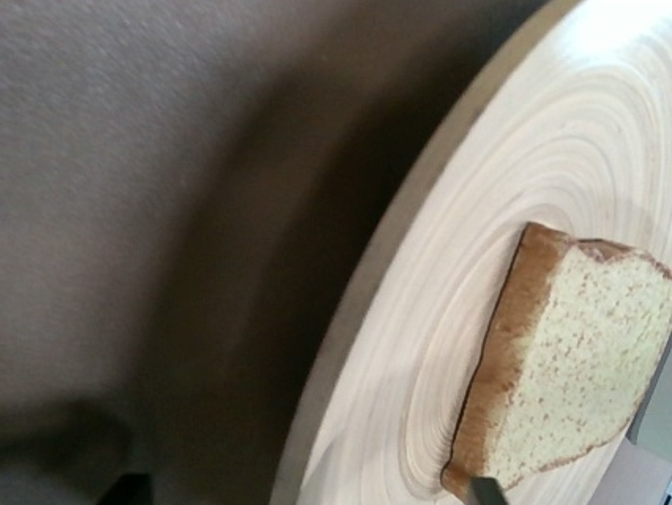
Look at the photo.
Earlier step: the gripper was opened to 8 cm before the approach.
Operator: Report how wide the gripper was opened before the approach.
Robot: The gripper was opened to 8 cm.
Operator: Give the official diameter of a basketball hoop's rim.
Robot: 18 inches (about 46 cm)
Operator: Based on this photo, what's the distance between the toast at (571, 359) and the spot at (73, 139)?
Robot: 20.7 cm
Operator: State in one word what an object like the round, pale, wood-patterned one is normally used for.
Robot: Serving
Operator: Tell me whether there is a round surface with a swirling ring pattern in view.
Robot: Yes, there is.
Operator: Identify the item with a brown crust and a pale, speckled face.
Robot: It looks like a piece of bread or a toy version of one.
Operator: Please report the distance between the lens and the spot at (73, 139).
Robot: 11.2 cm
